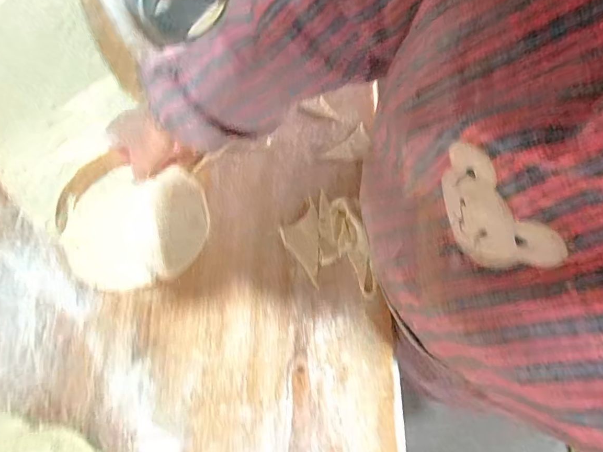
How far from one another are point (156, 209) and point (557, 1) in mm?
412

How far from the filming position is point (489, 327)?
20.7 cm

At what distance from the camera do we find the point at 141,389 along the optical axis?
0.404 m

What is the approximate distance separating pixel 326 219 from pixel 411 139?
234mm

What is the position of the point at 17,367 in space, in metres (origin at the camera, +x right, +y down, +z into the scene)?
(-0.291, 0.145, 0.408)

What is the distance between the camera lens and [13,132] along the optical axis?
0.515 meters

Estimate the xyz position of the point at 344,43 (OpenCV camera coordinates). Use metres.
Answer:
(0.033, -0.139, 0.310)

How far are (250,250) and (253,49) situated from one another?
0.211 metres

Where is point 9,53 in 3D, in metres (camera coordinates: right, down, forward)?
(-0.389, -0.229, 0.546)

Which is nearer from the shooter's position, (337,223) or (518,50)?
(518,50)

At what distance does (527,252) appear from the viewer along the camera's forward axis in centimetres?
19.4

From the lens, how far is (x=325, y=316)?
0.423 meters

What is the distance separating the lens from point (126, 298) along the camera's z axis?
0.434 metres

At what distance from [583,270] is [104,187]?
468 mm

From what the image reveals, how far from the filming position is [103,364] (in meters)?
0.413

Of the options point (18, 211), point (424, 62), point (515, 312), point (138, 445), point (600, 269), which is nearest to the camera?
point (600, 269)

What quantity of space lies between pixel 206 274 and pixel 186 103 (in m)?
0.180

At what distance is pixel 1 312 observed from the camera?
428 mm

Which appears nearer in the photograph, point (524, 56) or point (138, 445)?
point (524, 56)

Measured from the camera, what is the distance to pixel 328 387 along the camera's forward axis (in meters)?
0.399

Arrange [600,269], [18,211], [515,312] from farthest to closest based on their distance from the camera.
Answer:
1. [18,211]
2. [515,312]
3. [600,269]

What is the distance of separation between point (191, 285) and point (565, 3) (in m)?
0.387

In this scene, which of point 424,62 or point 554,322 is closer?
point 554,322
